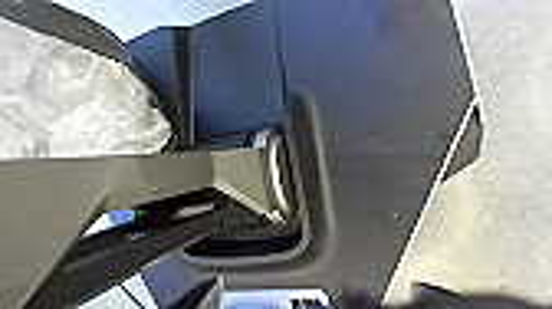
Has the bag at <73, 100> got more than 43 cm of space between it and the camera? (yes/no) No.
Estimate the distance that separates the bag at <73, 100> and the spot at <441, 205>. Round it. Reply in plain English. A straight line from the bag at <73, 100> to the spot at <441, 205> would be 67 cm long.
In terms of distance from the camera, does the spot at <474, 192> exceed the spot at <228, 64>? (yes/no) Yes.
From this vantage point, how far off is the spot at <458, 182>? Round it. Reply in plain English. The spot at <458, 182> lies at roughly 62 cm from the camera.
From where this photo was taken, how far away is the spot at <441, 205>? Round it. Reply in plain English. The scene depth at the spot at <441, 205> is 63 cm.
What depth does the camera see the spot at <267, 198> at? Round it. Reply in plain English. The depth of the spot at <267, 198> is 32 cm.
